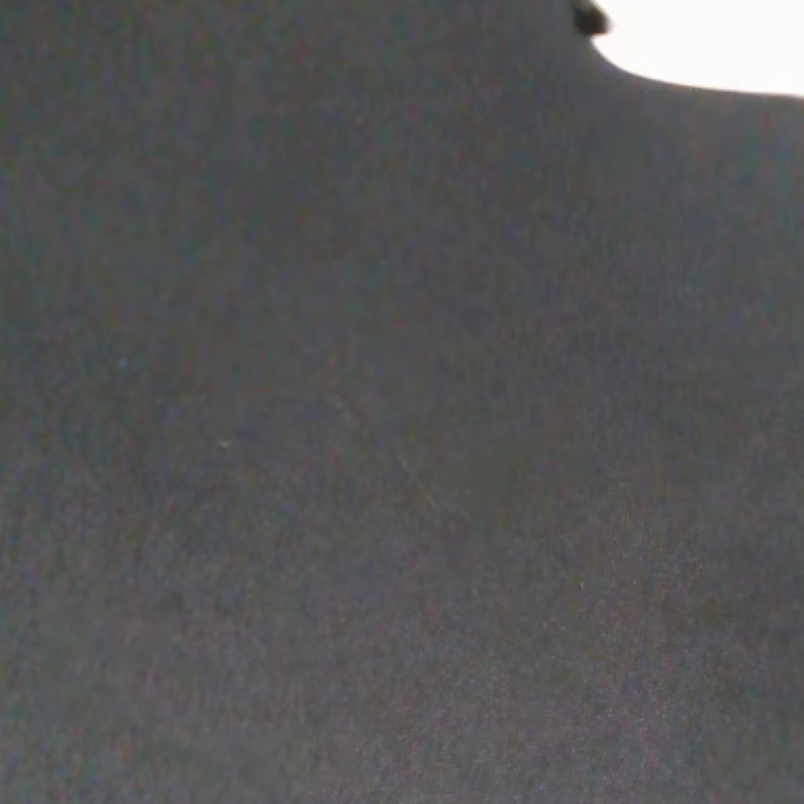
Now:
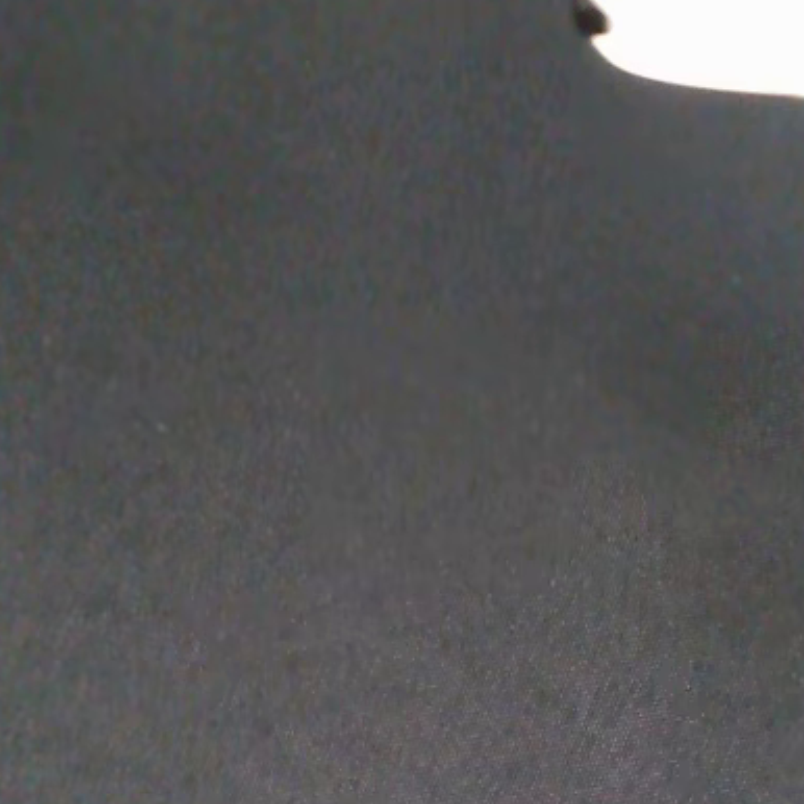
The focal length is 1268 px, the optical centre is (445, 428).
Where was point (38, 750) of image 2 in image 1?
[107, 743]
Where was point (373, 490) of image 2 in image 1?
[417, 500]
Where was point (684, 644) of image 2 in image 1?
[702, 642]
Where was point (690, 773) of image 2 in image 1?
[709, 761]
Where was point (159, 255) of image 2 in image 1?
[222, 286]
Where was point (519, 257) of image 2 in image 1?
[550, 287]
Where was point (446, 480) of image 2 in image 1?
[484, 491]
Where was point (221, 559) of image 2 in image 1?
[278, 564]
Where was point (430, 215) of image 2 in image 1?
[469, 250]
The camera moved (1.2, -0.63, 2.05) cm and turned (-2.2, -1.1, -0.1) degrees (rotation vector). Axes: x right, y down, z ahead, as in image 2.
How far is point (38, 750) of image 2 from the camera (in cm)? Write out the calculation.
Same point in image 1: (107, 743)
Lens distortion: small
Corrected for the turn = (107, 743) rotated by (2.2, 1.1, 0.1) degrees = (135, 690)
Shift in x = 135 − 38 = 97 px
Pixels from centre = 135 − 445 = -310 px
Depth = (focal length × move right − pixels from centre × move ahead) ÷ shift = (1268 × 1.2 − (-310) × 2.05) ÷ 97 = (1521.6 − (-635.5)) ÷ 97 = 2157.1 ÷ 97 = 22.2 cm
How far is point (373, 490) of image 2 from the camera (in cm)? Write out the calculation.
Same point in image 1: (417, 500)
Lens distortion: small
Corrected for the turn = (417, 500) rotated by (2.2, 1.1, 0.1) degrees = (441, 451)
Shift in x = 441 − 373 = 68 px
Pixels from centre = 441 − 445 = -4 px
Depth = (focal length × move right − pixels from centre × move ahead) ÷ shift = (1268 × 1.2 − (-4) × 2.05) ÷ 68 = (1521.6 − (-8.2)) ÷ 68 = 1529.8 ÷ 68 = 22.5 cm
